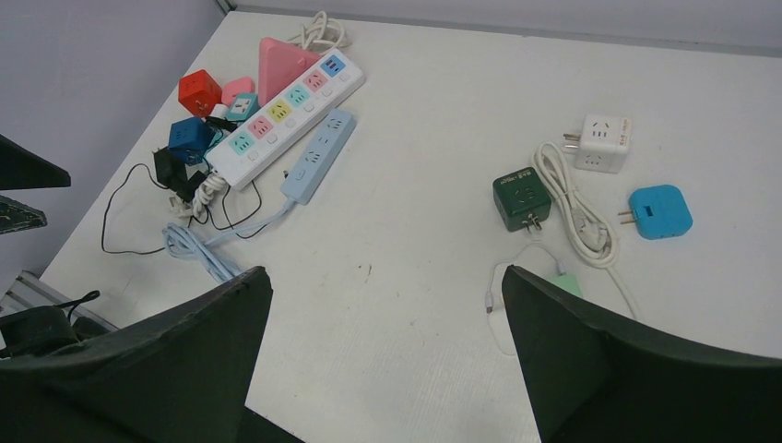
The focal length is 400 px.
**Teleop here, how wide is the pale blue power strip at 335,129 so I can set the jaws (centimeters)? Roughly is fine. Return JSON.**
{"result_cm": 5}

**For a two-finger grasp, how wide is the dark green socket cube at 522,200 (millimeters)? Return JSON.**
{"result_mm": 62}

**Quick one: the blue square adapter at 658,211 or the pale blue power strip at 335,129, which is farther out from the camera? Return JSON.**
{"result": "pale blue power strip"}

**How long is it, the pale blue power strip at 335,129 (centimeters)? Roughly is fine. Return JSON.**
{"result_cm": 17}

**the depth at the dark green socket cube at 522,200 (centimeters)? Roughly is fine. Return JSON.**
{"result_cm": 49}

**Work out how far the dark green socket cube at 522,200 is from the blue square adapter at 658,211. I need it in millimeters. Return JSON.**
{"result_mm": 164}

